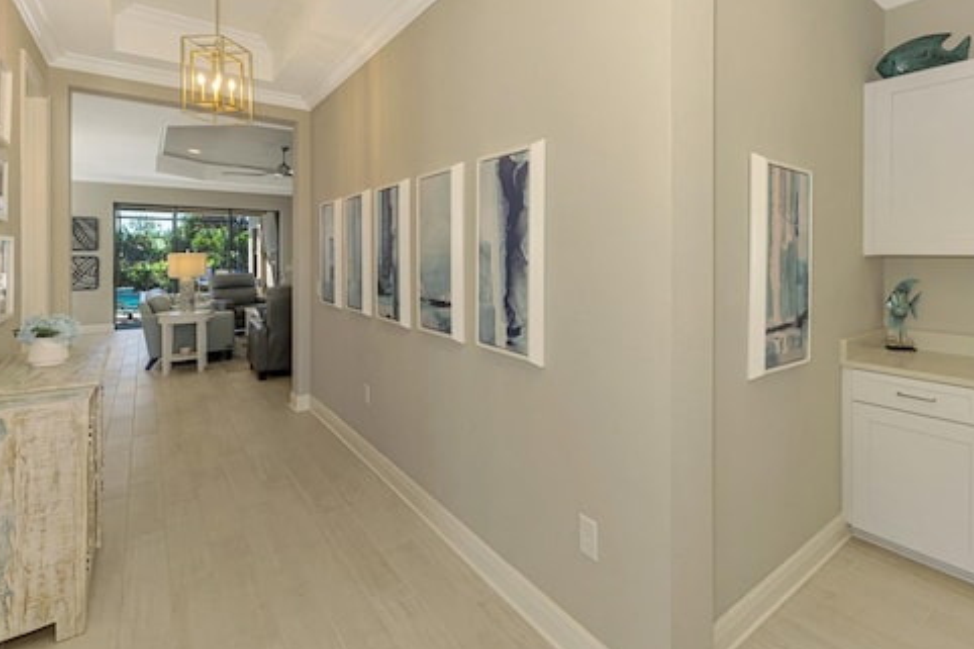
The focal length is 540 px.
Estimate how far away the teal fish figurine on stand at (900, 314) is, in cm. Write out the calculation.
Opposite edges: (905, 278), (897, 350)
Actual span ~ 37.2 cm
Span in pixels = sqrt((905 - 897)**2 + (350 - 278)**2) = 72 px
Distance from the camera = focal length * actual span / span in pixels = 540 * 37.2 / 72 = 279.0 cm
